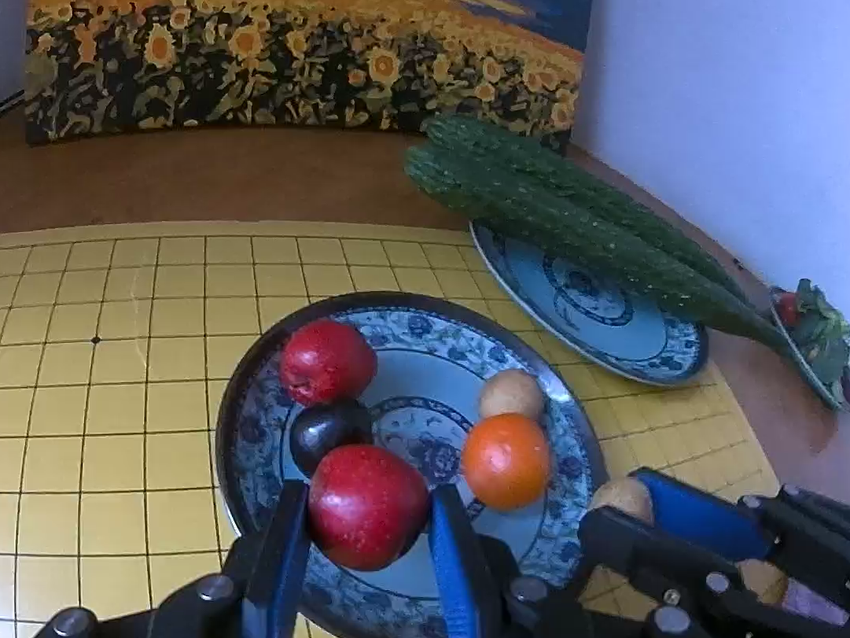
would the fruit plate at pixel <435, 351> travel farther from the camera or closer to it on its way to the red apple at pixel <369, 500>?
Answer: closer
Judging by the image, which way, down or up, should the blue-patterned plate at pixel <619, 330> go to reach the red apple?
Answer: down
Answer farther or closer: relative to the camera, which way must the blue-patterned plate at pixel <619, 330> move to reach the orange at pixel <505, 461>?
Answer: closer
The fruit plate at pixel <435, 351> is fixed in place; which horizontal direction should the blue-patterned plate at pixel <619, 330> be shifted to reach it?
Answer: left
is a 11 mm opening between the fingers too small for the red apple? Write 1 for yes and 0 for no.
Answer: 1
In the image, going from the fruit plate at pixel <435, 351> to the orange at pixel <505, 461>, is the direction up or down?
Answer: down
